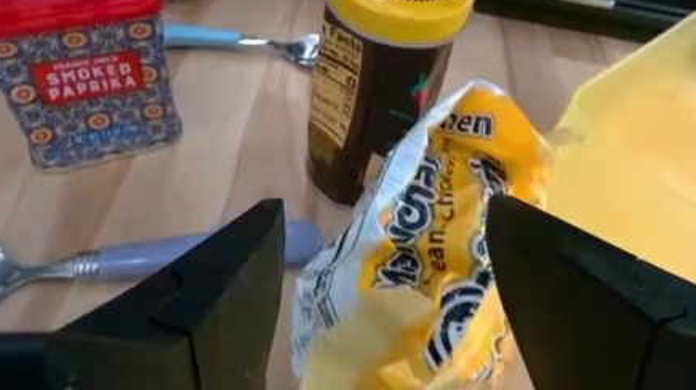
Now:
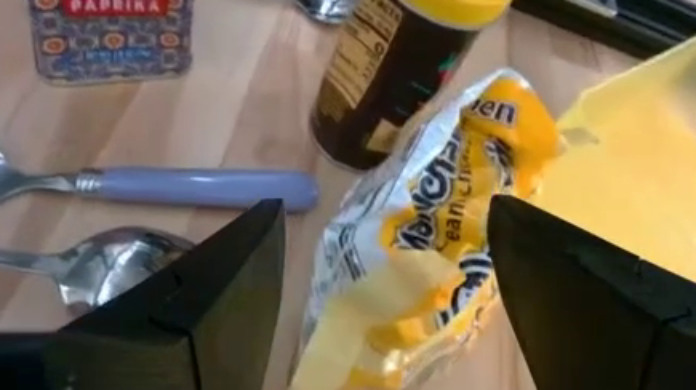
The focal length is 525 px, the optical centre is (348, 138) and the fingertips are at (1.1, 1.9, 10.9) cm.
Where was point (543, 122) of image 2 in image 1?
[522, 128]
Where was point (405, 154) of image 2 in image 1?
[374, 186]
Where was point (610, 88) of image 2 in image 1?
[608, 80]
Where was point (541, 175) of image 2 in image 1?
[541, 182]
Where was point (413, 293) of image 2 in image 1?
[387, 336]
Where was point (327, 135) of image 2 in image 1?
[323, 178]
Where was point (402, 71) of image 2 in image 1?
[379, 101]
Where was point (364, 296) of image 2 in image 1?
[340, 345]
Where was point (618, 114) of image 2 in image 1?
[625, 105]
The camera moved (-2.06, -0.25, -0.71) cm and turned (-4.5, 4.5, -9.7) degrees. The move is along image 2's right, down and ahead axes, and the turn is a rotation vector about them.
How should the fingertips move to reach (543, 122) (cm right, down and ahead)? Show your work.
Same point in image 1: (522, 128)
Lens distortion: small
Corrected for the turn = (522, 128) rotated by (4.5, -4.5, 9.7) degrees = (480, 113)
Parallax in x = 480 - 543 = -63 px
Pixels from centre = 480 - 348 = 132 px
Depth = (focal length * move right - pixels from centre * move ahead) / parallax = (525 * (-2.06) - 132 * (-0.71)) / (-63) = (-1081.5 - (-93.72)) / (-63) = -987.78 / (-63) = 15.7 cm
Right of the camera = (x - centre x) * depth / focal length = (543 - 348) * 15.7 / 525 = 5.8 cm
Down from the camera = (y - centre y) * depth / focal length = (122 - 138) * 15.7 / 525 = -0.5 cm
From the fingertips = (right, down, depth) - fingertips = (5.8, -0.5, 15.7) - (1.1, 1.9, 10.9) = (4.7, -2.4, 4.8) cm
If I closed now, would that point be between the fingertips? no
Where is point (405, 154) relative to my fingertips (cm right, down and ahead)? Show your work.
Same point in image 1: (374, 186)
Lens distortion: small
Corrected for the turn = (374, 186) rotated by (4.5, -4.5, 9.7) degrees = (328, 145)
Parallax in x = 328 - 405 = -77 px
Pixels from centre = 328 - 348 = -20 px
Depth = (focal length * move right - pixels from centre * move ahead) / parallax = (525 * (-2.06) - (-20) * (-0.71)) / (-77) = (-1081.5 - 14.2) / (-77) = -1095.7 / (-77) = 14.2 cm
Right of the camera = (x - centre x) * depth / focal length = (405 - 348) * 14.2 / 525 = 1.5 cm
Down from the camera = (y - centre y) * depth / focal length = (154 - 138) * 14.2 / 525 = 0.4 cm
From the fingertips = (right, down, depth) - fingertips = (1.5, 0.4, 14.2) - (1.1, 1.9, 10.9) = (0.4, -1.5, 3.3) cm
If I closed now, would that point be between the fingertips? no
